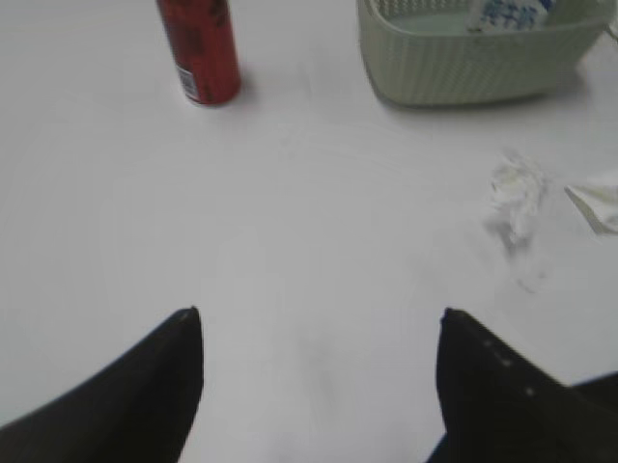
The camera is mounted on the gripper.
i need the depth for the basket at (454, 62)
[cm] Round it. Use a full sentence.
The camera sees the basket at (454, 62) at a depth of 40 cm.
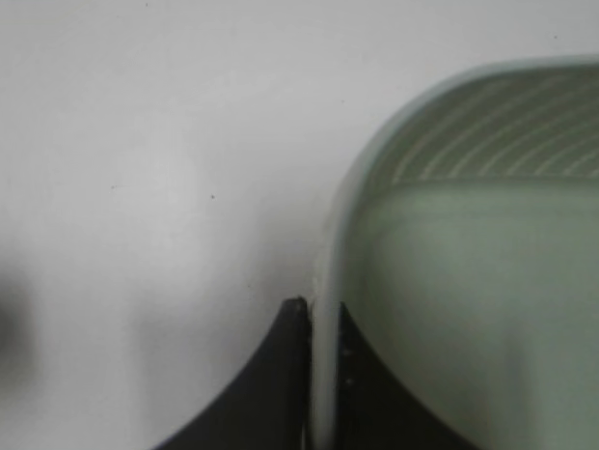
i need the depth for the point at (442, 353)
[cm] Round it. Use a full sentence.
The camera sees the point at (442, 353) at a depth of 18 cm.
